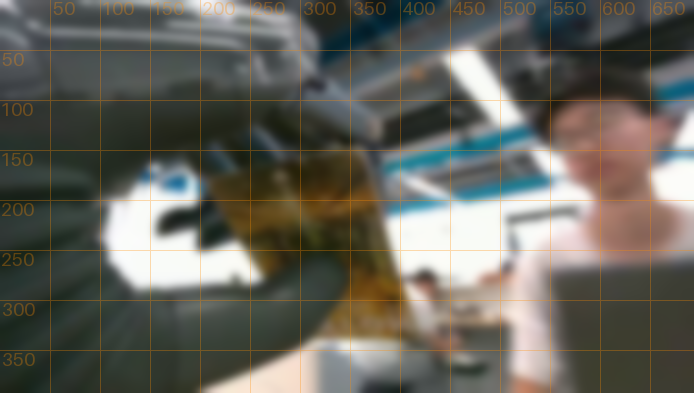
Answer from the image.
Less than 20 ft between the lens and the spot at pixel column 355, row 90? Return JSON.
{"answer": true}
